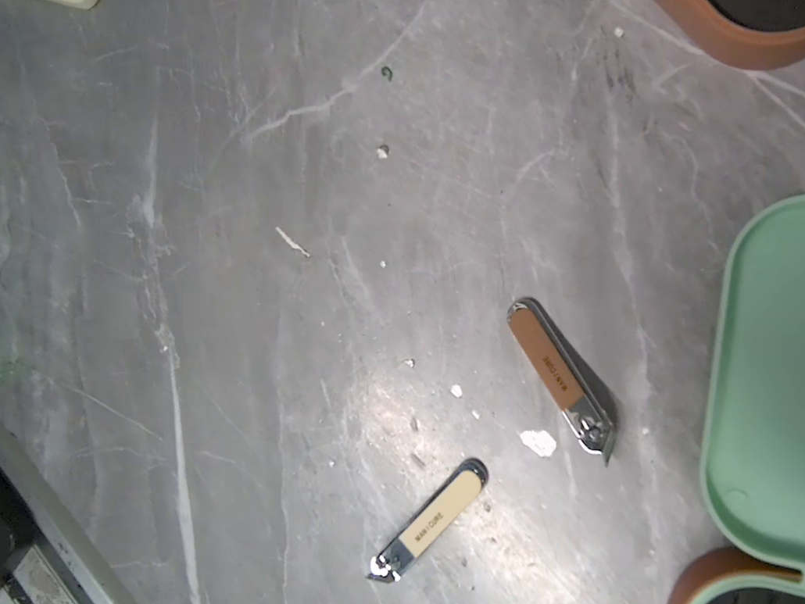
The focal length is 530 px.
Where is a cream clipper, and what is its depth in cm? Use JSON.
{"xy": [431, 518], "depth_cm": 19.9}
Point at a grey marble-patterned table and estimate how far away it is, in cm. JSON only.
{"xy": [113, 176], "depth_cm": 24.0}
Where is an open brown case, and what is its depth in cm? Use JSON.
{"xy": [753, 48], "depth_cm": 15.6}
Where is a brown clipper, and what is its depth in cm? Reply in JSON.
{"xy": [563, 378], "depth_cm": 18.2}
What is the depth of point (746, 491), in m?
0.171
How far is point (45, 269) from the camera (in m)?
0.253
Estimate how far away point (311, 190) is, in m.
0.214
